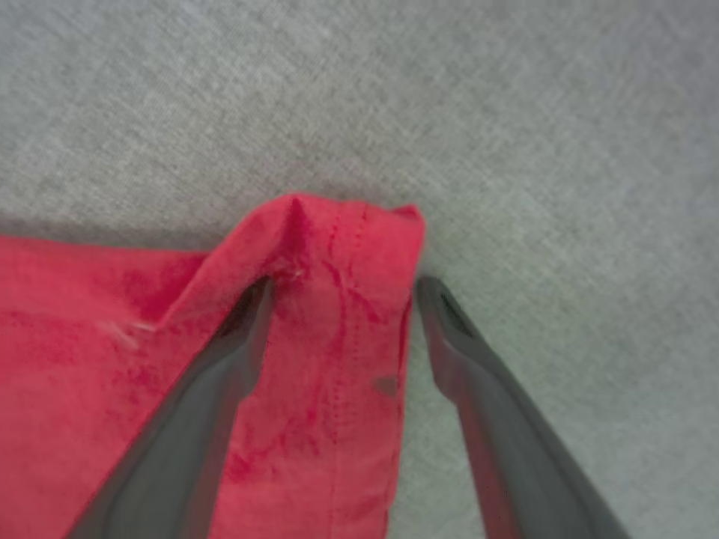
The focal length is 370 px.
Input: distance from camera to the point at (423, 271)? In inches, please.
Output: Its depth is about 3.8 in.
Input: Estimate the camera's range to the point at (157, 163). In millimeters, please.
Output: 77 mm from the camera.
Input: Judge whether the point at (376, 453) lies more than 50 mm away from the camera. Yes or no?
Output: Yes
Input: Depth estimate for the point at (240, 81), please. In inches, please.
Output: The camera is 2.9 in from the point at (240, 81).
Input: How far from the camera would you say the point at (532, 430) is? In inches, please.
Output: It's about 2.5 in away.
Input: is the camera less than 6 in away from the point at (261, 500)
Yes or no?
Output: Yes
